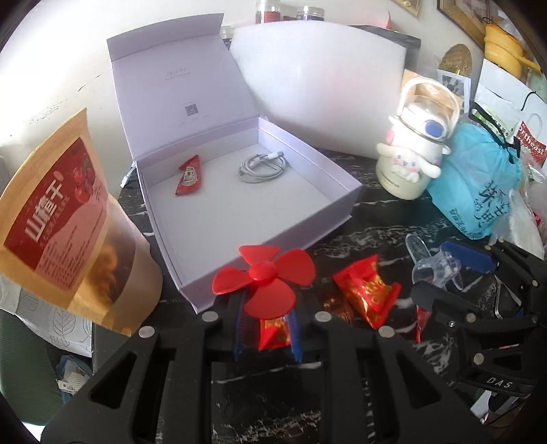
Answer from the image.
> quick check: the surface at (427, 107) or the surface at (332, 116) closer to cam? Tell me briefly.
Closer: the surface at (427, 107)
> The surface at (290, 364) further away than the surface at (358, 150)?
no
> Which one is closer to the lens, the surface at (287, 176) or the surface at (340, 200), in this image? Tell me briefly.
The surface at (340, 200) sits closer.
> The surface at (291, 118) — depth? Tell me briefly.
The camera is 34.8 centimeters from the surface at (291, 118).
